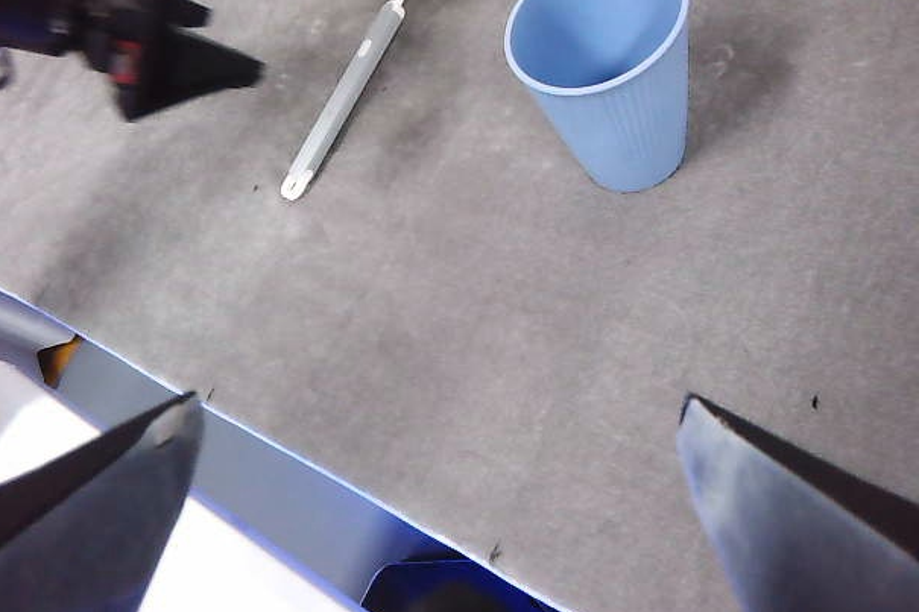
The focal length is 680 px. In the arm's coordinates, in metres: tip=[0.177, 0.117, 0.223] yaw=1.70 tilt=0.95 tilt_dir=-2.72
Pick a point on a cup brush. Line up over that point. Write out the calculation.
Cup brush: pixel (359, 75)
Spot straight below the gripper: (619, 563)
Gap right in the picture ≈ -0.145 m
Gap up in the picture ≈ 0.335 m
Picture right, in the arm's axes = (cos(yaw), sin(yaw)) = (cos(1.70), sin(1.70)) = (-0.129, 0.992)
Picture up, in the arm's axes = (-sin(yaw), cos(yaw)) = (-0.992, -0.129)
Move = gap right * picture right + gap up * picture up = -0.145 * (-0.129, 0.992) + 0.335 * (-0.992, -0.129) = (-0.314, -0.187) m
Goal = tip + move = (0.177, 0.117) + (-0.314, -0.187) = (-0.137, -0.070) m
Distance to move = sqrt((-0.314)^2 + (-0.187)^2) = 0.365 m
Lined up before moving (within 0.02 m)? 0.365 >= 0.02, so no
